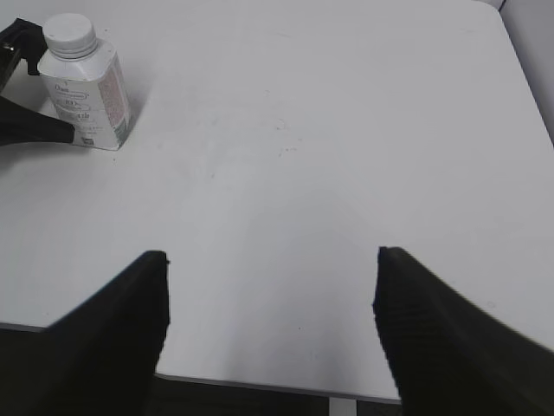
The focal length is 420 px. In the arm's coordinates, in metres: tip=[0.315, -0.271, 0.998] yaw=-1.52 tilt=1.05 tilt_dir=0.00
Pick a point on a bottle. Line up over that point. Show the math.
Bottle: pixel (86, 99)
Going straight down, the gripper lands at: (244, 414)
Error right in the picture ≈ -0.149 m
Error up in the picture ≈ 0.246 m
Picture right, in the arm's axes = (cos(yaw), sin(yaw)) = (cos(-1.52), sin(-1.52)) = (0.051, -0.999)
Picture up, in the arm's axes = (-sin(yaw), cos(yaw)) = (0.999, 0.051)
Move = error right × picture right + error up × picture up = -0.149 × (0.051, -0.999) + 0.246 × (0.999, 0.051) = (0.238, 0.161) m
New position = tip + move = (0.315, -0.271) + (0.238, 0.161) = (0.553, -0.110) m
Length of the move = √(0.238² + 0.161²) = 0.287 m
Lined up before moving (within 0.02 m)? 0.287 ≥ 0.02, so no
